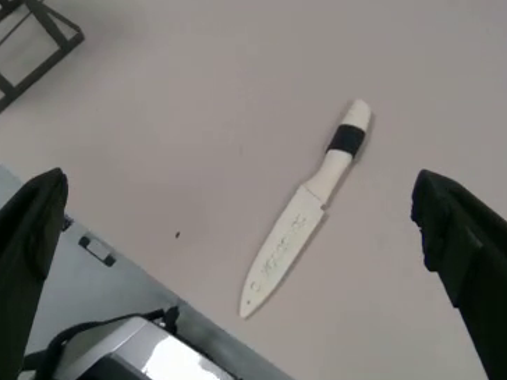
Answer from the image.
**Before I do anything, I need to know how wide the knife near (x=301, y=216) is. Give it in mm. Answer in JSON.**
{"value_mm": 27}

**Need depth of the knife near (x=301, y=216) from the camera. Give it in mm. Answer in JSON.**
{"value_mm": 340}

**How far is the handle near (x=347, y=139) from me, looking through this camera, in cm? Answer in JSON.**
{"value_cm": 35}

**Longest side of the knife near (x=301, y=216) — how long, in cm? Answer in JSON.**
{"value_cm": 19}

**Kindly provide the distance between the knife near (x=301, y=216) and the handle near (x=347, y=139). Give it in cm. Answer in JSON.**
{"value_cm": 7}

